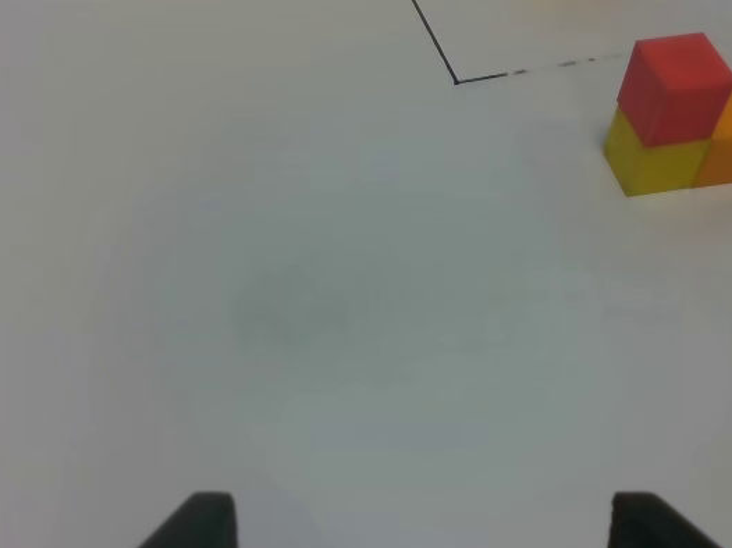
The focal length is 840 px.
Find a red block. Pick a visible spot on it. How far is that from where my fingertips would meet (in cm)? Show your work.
Where the fingertips would meet: pixel (430, 522), depth: about 12.4 cm
Red block: pixel (679, 82), depth: about 42.1 cm
Forward = object depth - fingertip depth = 42.1 - 12.4 = 29.7 cm
Right of the fingertips: about 13.2 cm
Down from the fingertips: about -14.6 cm
Straight-line distance = sqrt(forward^2 + right^2 + down^2) = sqrt(29.7^2 + 13.2^2 + (-14.6)^2) = 35.6 cm
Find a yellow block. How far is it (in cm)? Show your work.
Pixel: (670, 166)
Edges: (605, 146), (695, 177)
Size in the image = sqrt((695 - 605)^2 + (177 - 146)^2) = 95 px
Actual size: about 5.3 cm
Depth = focal length * actual size / size in the image = 840 * 5.3 / 95 = 46.9 cm
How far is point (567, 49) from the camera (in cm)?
55.2
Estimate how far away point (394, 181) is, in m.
0.475
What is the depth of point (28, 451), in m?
0.363
